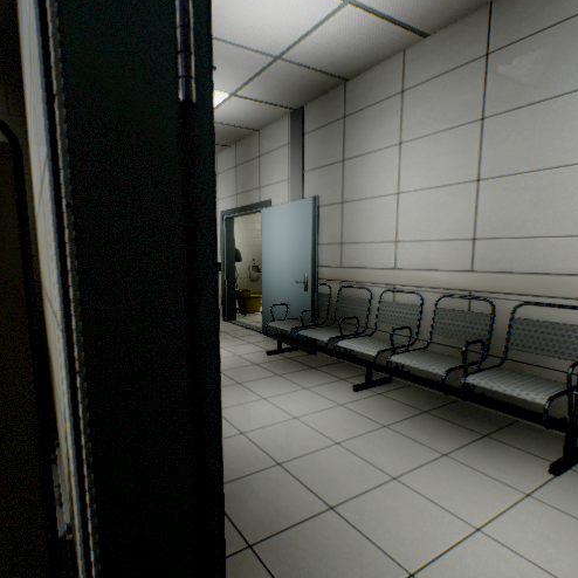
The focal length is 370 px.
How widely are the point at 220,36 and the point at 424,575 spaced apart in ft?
13.5

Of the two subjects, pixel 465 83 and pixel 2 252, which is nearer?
pixel 2 252

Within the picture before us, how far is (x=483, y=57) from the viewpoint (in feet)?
10.7

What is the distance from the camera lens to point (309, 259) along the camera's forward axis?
4.86m

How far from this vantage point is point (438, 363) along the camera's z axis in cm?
308

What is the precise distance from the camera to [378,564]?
5.29 feet

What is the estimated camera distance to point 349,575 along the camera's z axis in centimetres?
155

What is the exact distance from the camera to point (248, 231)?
11722 millimetres

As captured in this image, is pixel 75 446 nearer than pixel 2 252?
Yes

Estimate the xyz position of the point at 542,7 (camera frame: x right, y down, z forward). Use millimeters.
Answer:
(1791, -2002, 2923)

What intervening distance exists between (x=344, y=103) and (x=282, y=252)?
201 centimetres

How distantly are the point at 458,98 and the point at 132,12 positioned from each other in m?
3.46

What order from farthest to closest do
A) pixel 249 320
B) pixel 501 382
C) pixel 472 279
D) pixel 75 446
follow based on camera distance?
pixel 249 320 > pixel 472 279 > pixel 501 382 > pixel 75 446

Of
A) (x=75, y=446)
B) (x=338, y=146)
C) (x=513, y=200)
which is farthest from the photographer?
(x=338, y=146)

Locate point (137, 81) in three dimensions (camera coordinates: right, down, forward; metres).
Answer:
(-0.28, -0.38, 0.68)

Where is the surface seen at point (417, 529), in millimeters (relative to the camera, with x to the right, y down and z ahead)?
(622, 1185, 1837)

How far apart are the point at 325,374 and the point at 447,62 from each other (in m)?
3.19

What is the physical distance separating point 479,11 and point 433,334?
106 inches

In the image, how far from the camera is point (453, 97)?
348 cm

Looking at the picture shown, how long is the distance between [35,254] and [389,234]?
3536 mm

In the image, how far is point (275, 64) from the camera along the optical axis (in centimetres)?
400

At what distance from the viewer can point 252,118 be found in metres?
5.52

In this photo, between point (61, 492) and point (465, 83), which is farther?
point (465, 83)
